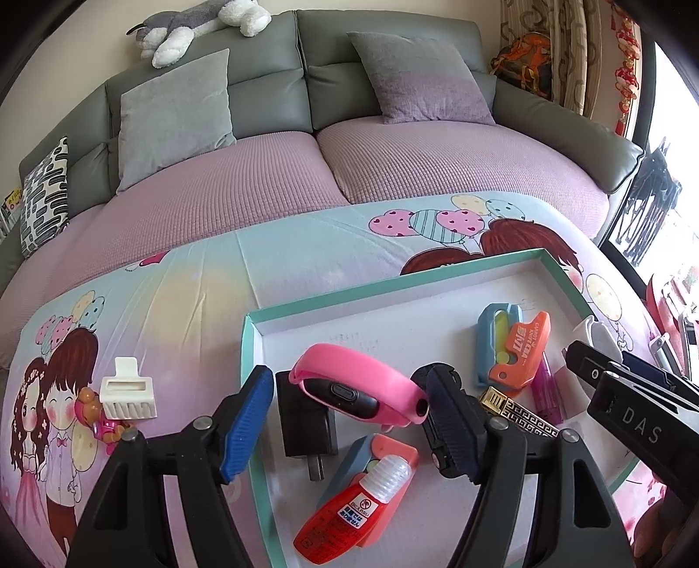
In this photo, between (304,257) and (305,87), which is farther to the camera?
(305,87)

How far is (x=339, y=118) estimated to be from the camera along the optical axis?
71.3cm

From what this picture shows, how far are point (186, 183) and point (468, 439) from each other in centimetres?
61.6

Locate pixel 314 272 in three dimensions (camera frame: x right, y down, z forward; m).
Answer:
(-0.032, -0.028, 0.257)

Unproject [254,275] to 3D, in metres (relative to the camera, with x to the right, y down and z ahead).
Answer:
(-0.095, -0.026, 0.260)

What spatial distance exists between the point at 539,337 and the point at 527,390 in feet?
0.138

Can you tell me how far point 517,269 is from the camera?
23.0cm

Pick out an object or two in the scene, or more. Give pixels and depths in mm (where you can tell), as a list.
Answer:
- sofa (306, 153): 533 mm
- black plug (306, 424): 133 mm
- pink wristband (358, 385): 99 mm
- red glue bottle (354, 511): 100 mm
- small pink trinket (105, 426)

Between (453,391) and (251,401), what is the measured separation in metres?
0.073

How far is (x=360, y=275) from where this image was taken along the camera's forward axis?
249mm

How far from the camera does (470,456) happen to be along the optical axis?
6.4 centimetres

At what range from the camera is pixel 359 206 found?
0.338 metres

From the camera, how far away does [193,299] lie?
0.809 ft

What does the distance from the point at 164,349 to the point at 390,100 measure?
76.5 cm

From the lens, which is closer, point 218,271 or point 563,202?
point 218,271

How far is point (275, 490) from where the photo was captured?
0.456ft

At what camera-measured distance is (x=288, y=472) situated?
0.485 ft

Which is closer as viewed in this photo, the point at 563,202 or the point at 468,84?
the point at 563,202
